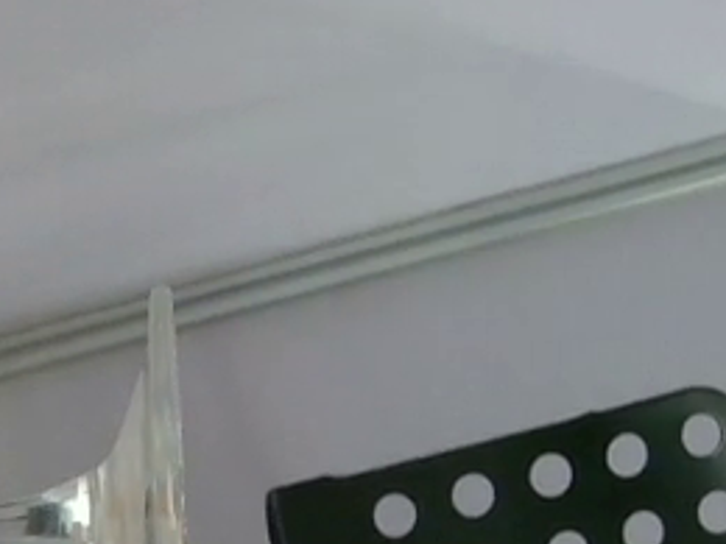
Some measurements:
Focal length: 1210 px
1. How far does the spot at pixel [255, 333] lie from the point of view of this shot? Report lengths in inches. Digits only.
37.8
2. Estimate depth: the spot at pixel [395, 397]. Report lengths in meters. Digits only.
0.960
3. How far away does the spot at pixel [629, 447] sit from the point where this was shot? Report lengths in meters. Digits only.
0.666
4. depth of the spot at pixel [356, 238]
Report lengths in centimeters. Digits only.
94.9
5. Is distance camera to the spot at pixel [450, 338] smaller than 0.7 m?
no
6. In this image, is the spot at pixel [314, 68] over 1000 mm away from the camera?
no
